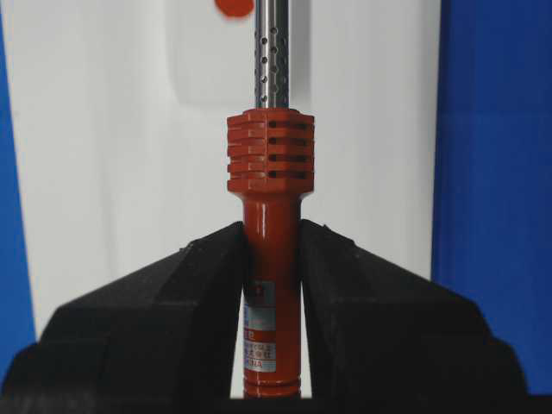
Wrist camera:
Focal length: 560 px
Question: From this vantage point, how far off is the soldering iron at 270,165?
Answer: Judging by eye, the soldering iron at 270,165 is 14.7 cm from the camera.

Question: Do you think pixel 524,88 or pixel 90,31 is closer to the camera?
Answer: From the camera's viewpoint, the closer of pixel 524,88 and pixel 90,31 is pixel 90,31.

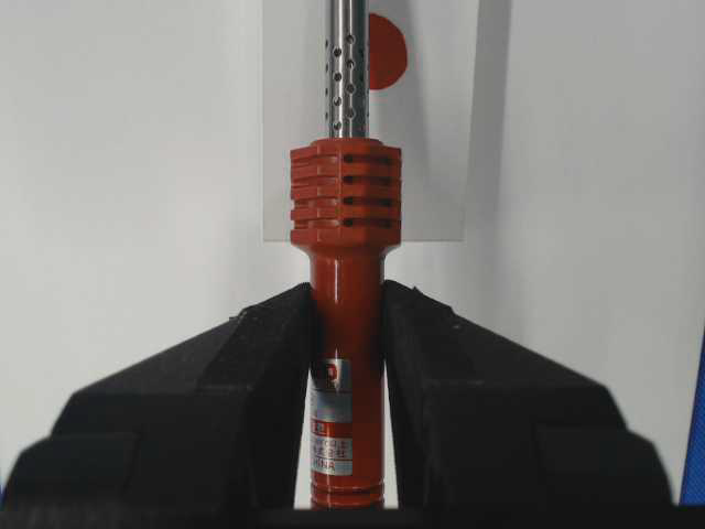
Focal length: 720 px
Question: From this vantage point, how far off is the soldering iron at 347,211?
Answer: Judging by eye, the soldering iron at 347,211 is 14.7 cm from the camera.

